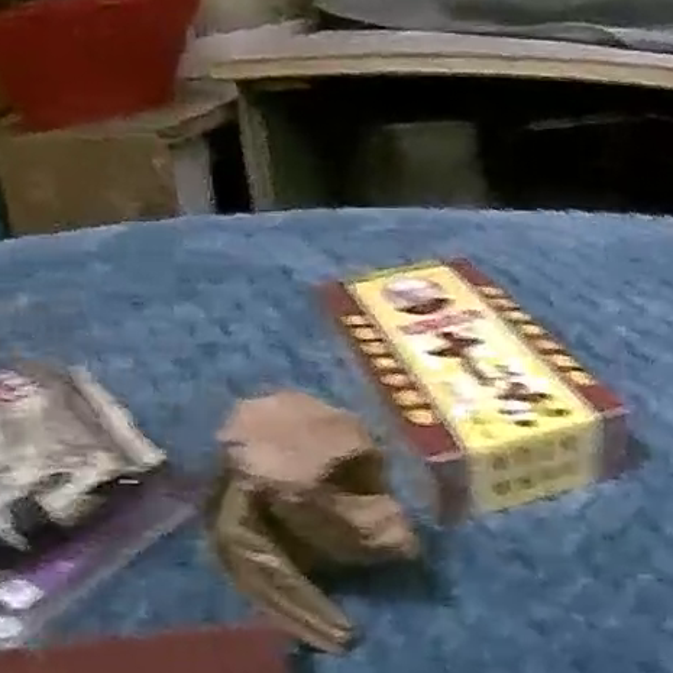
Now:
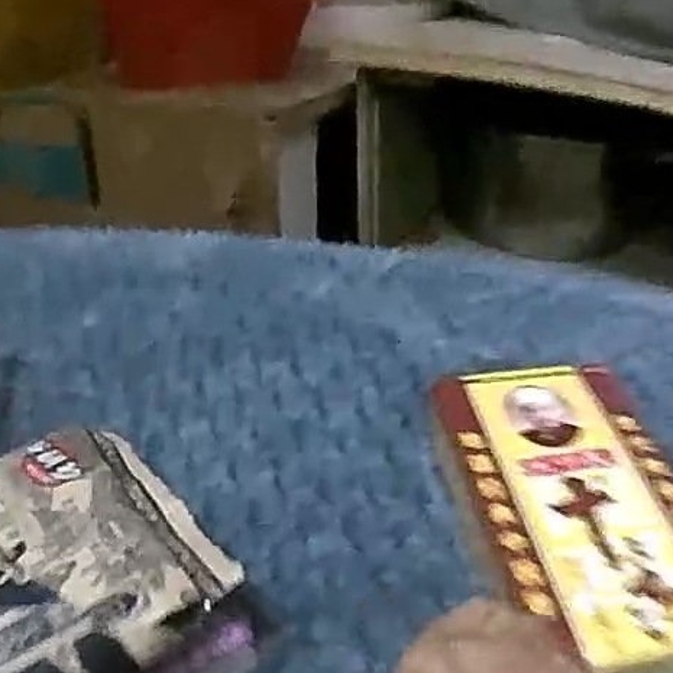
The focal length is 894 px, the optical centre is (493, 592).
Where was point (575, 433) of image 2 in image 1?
[445, 303]
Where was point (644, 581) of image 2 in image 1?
[513, 390]
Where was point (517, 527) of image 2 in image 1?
[398, 370]
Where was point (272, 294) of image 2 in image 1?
[177, 255]
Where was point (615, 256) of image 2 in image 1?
hidden
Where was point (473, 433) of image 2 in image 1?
[356, 315]
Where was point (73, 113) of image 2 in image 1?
out of view
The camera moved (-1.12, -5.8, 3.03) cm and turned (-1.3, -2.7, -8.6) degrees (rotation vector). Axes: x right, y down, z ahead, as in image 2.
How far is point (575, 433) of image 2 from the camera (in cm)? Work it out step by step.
Match in image 1: (445, 303)
Lens distortion: too large to triangulate
Estimated depth ≈ 25.7 cm
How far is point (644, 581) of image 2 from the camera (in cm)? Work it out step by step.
Match in image 1: (513, 390)
Lens distortion: small
With the camera's turn undone = (513, 390) rotated by (1.3, 2.7, 8.6) degrees = (587, 376)
Shift in y = 376 - 581 = -205 px
Pixels from centre = 376 - 592 = -216 px
Depth = (focal length × move down - pixels from centre × move ahead) / shift = (894 × (-5.8) - (-216) × 3.03) / (-205) = (-5185.2 - (-654.48)) / (-205) = -4530.72 / (-205) = 22.1 cm
